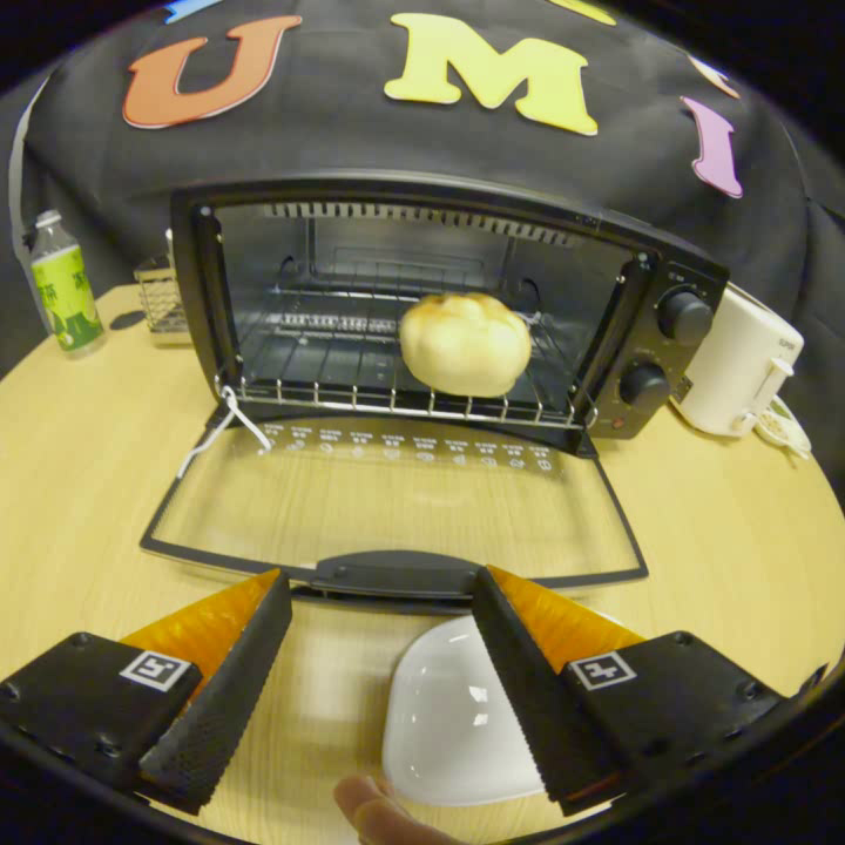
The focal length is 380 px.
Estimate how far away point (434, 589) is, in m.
0.15
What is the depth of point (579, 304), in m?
0.23
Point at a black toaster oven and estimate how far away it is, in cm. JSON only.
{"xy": [657, 276], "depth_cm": 15.5}
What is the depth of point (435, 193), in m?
0.14
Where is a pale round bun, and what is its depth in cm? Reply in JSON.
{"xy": [465, 343], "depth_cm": 18.3}
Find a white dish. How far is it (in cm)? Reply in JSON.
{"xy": [452, 716], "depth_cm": 13.2}
